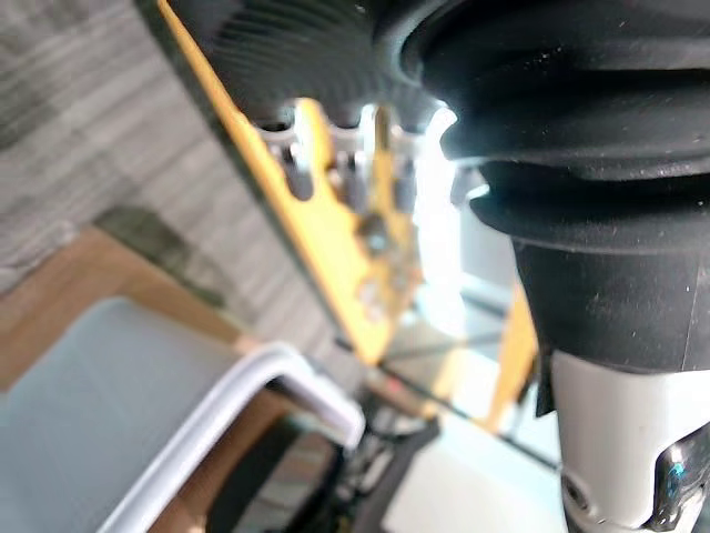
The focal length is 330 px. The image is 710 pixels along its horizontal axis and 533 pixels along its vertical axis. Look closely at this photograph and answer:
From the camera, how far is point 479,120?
60 millimetres

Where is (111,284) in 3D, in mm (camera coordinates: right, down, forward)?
(-361, 11, 474)

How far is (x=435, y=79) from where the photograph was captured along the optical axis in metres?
0.066

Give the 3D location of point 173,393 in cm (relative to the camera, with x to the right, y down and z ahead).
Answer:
(-19.3, 11.6, 33.4)

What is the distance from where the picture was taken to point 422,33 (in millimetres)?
63

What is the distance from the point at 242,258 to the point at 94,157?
1.246 ft

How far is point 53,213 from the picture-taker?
1.690 ft

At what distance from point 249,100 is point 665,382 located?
0.407ft

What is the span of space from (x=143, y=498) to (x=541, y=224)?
0.352 m

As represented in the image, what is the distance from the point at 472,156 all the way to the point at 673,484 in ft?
0.325

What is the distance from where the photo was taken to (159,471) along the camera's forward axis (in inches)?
11.02

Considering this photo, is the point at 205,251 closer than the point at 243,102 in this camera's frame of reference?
No

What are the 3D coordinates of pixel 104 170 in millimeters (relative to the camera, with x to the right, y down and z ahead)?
(-430, -175, 549)

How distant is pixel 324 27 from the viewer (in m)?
0.071

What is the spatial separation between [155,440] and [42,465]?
0.131m

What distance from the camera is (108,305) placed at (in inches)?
17.60

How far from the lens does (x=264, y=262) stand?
93.9 centimetres

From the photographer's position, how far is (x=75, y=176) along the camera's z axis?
52.1 centimetres

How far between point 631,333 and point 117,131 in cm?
70.6

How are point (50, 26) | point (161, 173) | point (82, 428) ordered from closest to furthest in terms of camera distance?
point (82, 428) < point (50, 26) < point (161, 173)

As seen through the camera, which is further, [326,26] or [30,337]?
[30,337]

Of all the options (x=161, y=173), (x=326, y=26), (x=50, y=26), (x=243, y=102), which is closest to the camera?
(x=326, y=26)

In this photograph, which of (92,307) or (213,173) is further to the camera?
(213,173)
